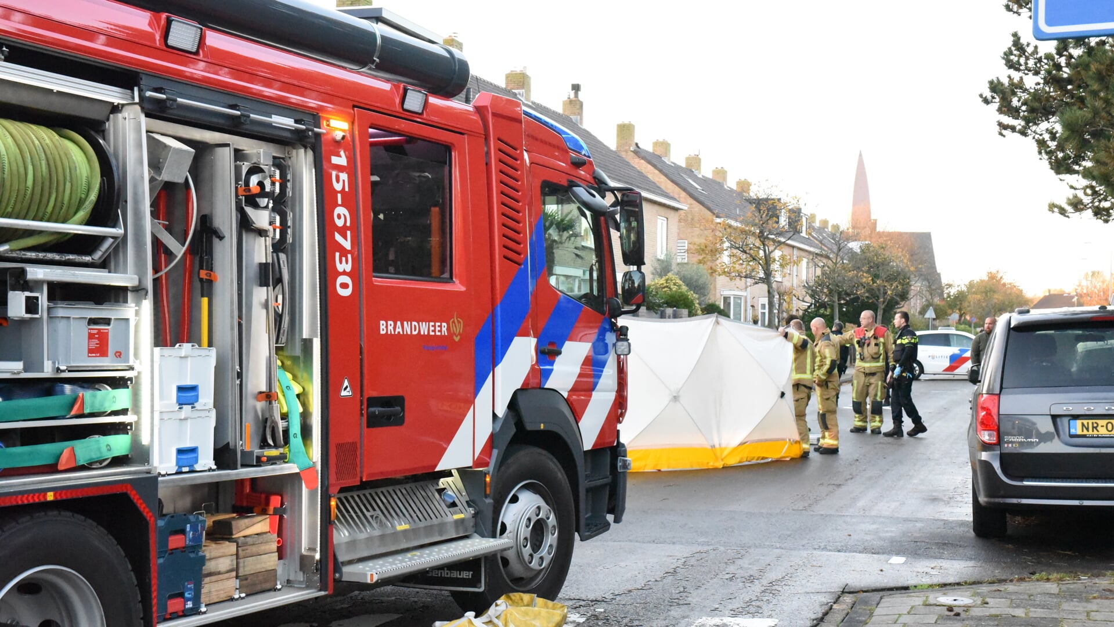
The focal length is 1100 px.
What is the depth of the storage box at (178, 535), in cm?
421.5
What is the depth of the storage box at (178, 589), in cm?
419.1
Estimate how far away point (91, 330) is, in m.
3.828
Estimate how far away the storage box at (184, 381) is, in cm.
422.3
